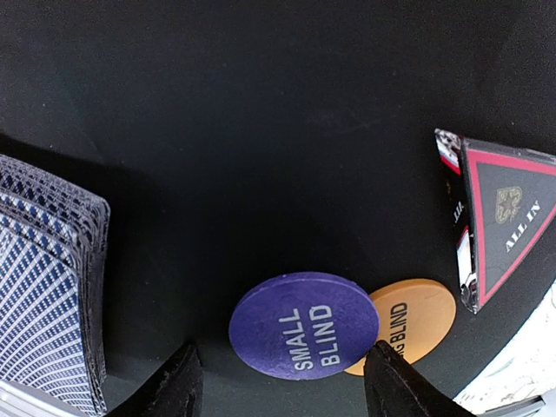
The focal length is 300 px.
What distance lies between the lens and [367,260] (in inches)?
3.14

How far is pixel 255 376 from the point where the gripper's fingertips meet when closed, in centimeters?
1.6

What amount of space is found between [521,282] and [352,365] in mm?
83

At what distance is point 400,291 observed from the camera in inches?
3.27

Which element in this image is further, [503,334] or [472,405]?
[472,405]

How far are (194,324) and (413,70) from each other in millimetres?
93

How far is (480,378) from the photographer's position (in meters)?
0.133

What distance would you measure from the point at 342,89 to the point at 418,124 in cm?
2.1

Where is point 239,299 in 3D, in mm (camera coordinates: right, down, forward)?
(-12, 26, 81)

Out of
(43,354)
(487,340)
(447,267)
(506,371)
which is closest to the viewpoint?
(43,354)

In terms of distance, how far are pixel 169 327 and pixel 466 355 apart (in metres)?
0.135

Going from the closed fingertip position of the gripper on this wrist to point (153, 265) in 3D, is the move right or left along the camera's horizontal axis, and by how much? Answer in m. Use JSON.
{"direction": "left", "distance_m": 0.036}

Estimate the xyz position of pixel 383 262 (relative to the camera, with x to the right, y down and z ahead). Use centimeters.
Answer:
(3.0, 1.6, 8.1)

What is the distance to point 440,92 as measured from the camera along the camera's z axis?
0.062 m

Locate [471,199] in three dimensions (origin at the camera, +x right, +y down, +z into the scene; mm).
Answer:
(49, -2, 65)

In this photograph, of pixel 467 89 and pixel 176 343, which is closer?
pixel 467 89

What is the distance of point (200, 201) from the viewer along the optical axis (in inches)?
2.68

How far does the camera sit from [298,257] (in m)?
0.077

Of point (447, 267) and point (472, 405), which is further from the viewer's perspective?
point (472, 405)

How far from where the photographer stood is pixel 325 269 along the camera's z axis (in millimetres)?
80

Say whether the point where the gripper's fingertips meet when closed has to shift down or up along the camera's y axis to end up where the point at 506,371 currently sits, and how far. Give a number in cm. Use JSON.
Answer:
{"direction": "down", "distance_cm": 6.1}

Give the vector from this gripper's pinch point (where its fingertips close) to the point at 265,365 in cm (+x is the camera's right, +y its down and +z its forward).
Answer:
(-0.6, -0.1, -0.6)

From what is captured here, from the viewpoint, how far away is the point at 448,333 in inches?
4.00

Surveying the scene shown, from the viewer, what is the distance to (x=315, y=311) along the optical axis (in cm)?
7.9

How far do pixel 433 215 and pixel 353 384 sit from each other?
0.263 feet

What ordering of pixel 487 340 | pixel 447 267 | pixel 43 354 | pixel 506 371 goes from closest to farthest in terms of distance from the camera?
1. pixel 43 354
2. pixel 447 267
3. pixel 487 340
4. pixel 506 371

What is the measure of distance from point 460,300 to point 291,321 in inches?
2.61
